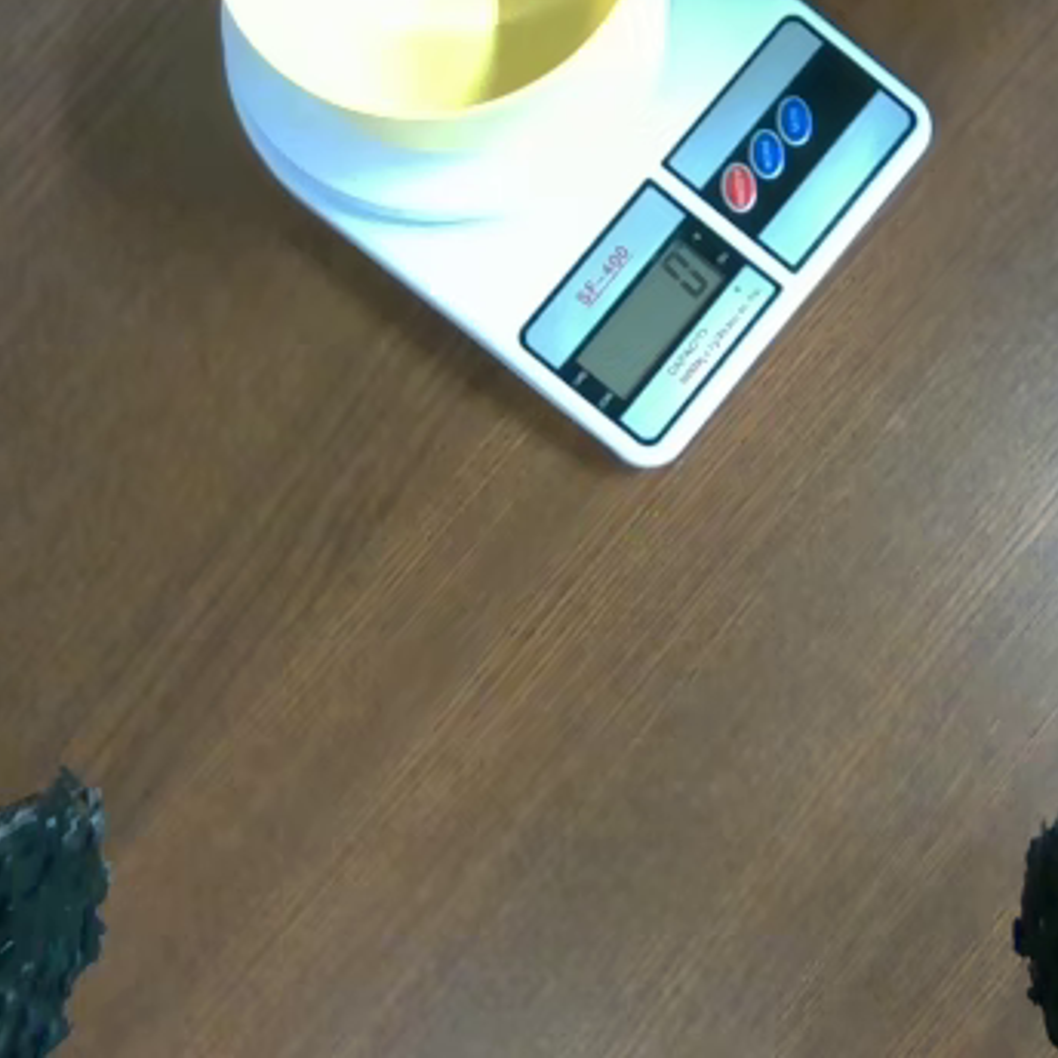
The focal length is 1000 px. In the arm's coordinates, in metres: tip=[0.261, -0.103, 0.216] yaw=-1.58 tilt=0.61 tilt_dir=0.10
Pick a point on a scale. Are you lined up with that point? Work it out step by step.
Scale: pixel (622, 278)
Where the gripper would land if lowered vertically: (629, 719)
Offset right in the picture ≈ -0.001 m
Offset up in the picture ≈ 0.138 m
Picture right, in the arm's axes = (cos(yaw), sin(yaw)) = (cos(-1.58), sin(-1.58)) = (-0.009, -1.000)
Picture up, in the arm's axes = (-sin(yaw), cos(yaw)) = (1.000, -0.009)
Move = offset right × picture right + offset up × picture up = -0.001 × (-0.009, -1.000) + 0.138 × (1.000, -0.009) = (0.138, 0.000) m
Target = tip + move = (0.261, -0.103) + (0.138, 0.000) = (0.399, -0.103) m
Length of the move = √(0.138² + 0.000²) = 0.138 m
Lined up (within 0.02 m)? 0.138 ≥ 0.02, so no
